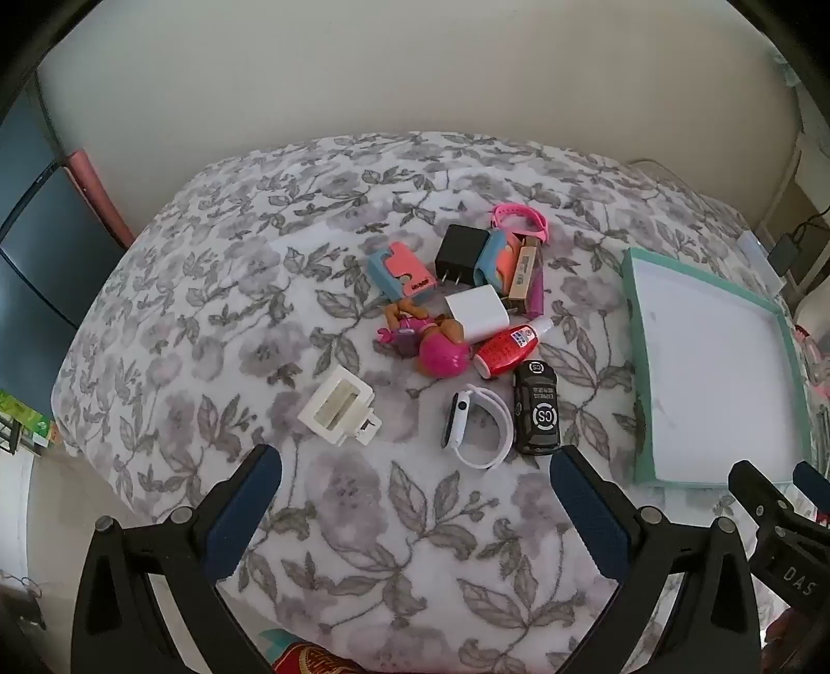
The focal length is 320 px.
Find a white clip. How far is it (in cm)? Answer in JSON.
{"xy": [338, 412], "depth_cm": 22.7}
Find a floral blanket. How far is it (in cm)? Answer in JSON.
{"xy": [402, 558], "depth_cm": 19.1}
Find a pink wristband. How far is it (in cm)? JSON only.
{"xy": [506, 209], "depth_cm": 32.5}
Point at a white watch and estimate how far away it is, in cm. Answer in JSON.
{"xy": [480, 396], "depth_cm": 22.4}
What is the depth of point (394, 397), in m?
0.251
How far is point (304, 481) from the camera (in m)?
0.223
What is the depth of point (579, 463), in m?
0.089
